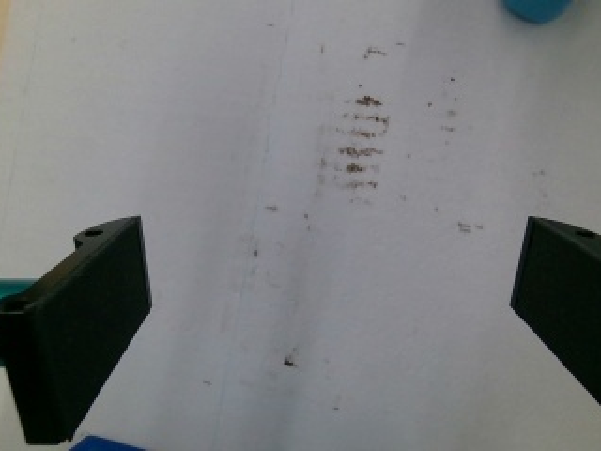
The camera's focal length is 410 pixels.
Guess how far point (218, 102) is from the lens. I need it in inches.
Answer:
10.8
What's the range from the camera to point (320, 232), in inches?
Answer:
10.6
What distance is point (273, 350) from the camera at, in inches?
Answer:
10.6
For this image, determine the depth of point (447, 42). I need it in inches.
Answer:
10.4
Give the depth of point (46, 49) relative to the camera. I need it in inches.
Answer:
11.2
